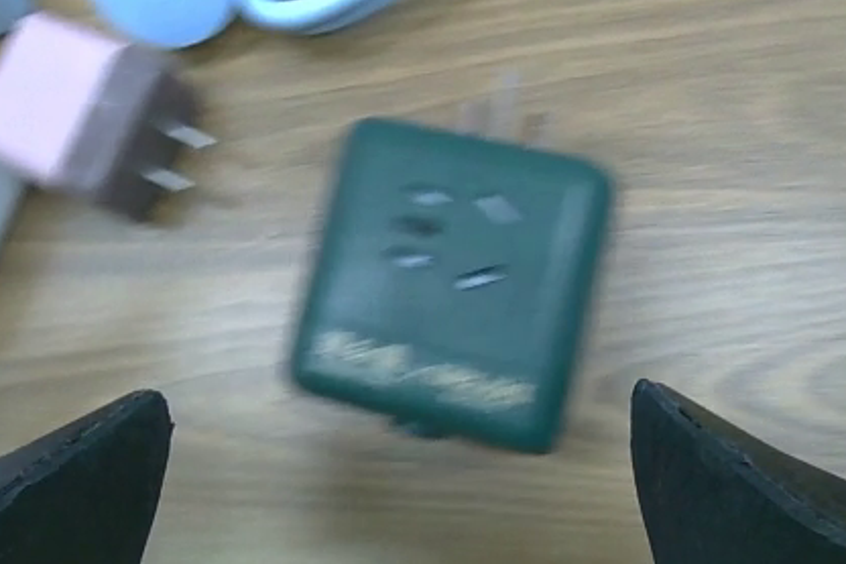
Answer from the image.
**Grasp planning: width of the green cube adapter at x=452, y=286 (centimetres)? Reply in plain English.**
It measures about 5.3cm.

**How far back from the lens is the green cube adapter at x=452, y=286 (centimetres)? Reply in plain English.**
Approximately 14.9cm.

